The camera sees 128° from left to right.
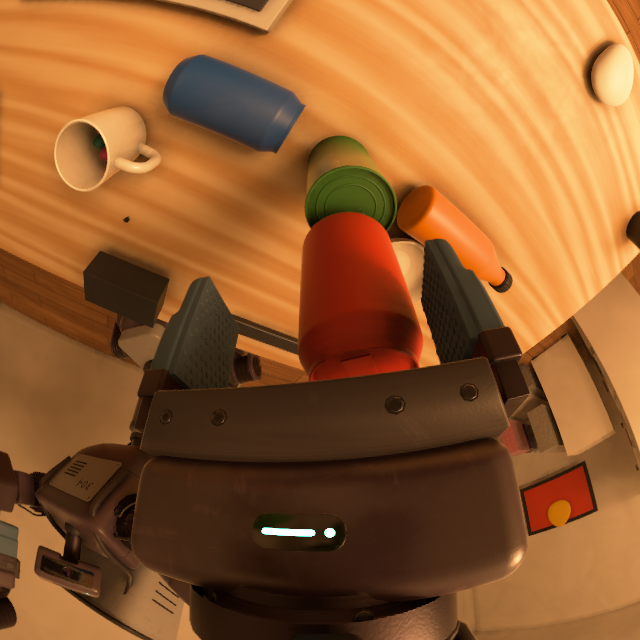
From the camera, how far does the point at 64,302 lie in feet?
4.496

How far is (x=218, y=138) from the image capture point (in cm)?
24.8

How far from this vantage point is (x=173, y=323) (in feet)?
0.345

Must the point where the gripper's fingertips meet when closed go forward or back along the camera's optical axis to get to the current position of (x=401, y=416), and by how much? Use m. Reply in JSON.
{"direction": "back", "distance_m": 0.072}

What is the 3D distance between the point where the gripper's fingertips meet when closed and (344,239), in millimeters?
46

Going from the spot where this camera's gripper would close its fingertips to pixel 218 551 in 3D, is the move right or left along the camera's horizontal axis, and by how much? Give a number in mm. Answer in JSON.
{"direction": "left", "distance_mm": 21}

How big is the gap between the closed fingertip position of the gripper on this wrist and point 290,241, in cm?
23.8

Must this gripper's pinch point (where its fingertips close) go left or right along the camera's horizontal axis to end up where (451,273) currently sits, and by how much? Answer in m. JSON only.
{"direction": "right", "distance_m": 0.047}

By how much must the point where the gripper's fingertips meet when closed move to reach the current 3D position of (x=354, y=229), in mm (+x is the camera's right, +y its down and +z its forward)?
(21, -40, 37)

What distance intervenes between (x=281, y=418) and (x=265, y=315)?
39.1cm

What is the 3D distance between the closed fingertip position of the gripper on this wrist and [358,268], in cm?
2.5

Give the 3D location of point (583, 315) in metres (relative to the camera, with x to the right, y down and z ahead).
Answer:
(1.817, -0.031, 1.391)

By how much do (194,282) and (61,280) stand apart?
190.1 cm

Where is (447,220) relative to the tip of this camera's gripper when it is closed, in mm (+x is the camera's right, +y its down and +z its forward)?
(133, -89, 136)

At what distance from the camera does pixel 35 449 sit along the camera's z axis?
1059mm

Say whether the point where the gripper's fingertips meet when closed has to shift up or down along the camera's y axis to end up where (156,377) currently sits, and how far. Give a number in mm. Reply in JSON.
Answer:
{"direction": "down", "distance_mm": 34}

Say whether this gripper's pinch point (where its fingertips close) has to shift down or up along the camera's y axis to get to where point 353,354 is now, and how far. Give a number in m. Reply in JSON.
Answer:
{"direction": "down", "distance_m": 0.030}

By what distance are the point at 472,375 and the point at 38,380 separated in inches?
95.50

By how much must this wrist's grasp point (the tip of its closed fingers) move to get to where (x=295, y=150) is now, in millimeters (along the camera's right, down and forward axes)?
(-26, -163, 134)

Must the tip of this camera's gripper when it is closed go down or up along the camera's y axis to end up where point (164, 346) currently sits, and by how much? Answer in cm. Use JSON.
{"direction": "down", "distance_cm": 2.5}
